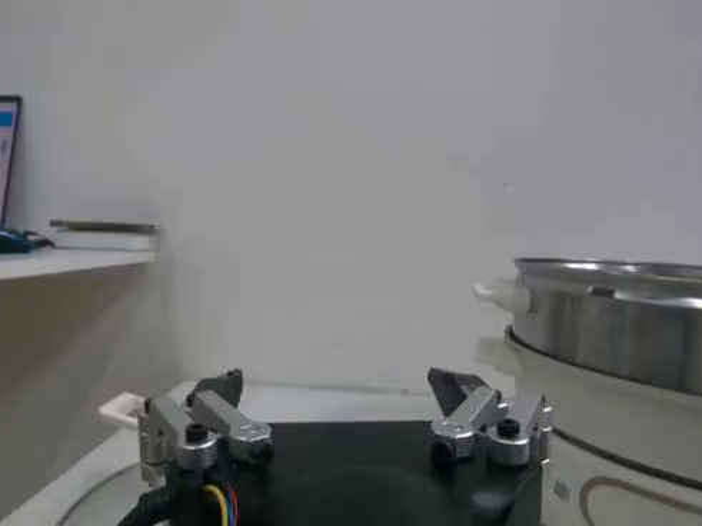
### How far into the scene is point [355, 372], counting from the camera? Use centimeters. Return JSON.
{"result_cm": 75.0}

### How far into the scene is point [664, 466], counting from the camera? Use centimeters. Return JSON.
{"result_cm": 32.5}

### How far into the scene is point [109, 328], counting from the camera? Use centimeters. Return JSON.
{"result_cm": 77.6}

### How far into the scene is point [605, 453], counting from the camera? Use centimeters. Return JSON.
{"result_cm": 35.1}

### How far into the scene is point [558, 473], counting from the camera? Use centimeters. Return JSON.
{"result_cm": 37.5}

